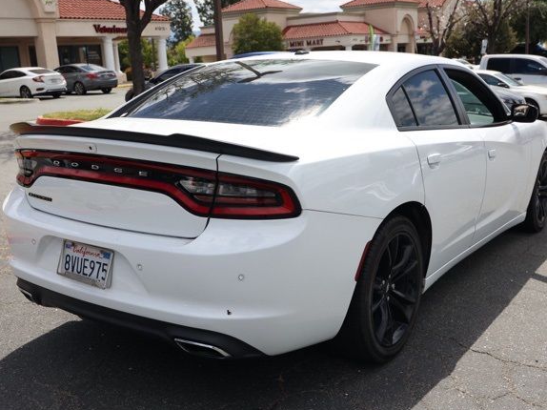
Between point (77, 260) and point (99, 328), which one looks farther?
point (99, 328)

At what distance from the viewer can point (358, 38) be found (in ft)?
154

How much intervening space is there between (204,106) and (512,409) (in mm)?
2196

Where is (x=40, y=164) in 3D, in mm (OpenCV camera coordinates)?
(-1169, -203, 3163)

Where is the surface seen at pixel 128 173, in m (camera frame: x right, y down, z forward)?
(-0.64, -0.14, 2.79)

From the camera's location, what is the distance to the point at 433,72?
4.01m

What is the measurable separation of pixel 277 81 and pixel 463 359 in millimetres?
1841

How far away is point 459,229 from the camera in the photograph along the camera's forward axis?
3.92 metres

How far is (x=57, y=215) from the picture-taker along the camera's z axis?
3.08 meters

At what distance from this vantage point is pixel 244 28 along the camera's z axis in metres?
45.4

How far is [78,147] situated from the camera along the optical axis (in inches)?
115

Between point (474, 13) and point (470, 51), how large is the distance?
10864 millimetres

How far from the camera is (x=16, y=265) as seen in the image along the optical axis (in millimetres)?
3210

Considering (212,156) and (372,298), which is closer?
(212,156)

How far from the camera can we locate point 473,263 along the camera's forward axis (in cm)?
491

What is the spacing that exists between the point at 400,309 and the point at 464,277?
139 cm

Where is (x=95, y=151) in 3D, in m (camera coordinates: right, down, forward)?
(-0.80, -0.24, 2.85)

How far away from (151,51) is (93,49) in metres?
13.6

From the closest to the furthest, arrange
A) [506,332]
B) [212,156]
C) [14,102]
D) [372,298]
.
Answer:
1. [212,156]
2. [372,298]
3. [506,332]
4. [14,102]

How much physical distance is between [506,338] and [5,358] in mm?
2798

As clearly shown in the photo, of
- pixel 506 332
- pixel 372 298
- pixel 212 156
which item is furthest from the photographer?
pixel 506 332

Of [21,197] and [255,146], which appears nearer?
[255,146]

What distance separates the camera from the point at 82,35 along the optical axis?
127 ft
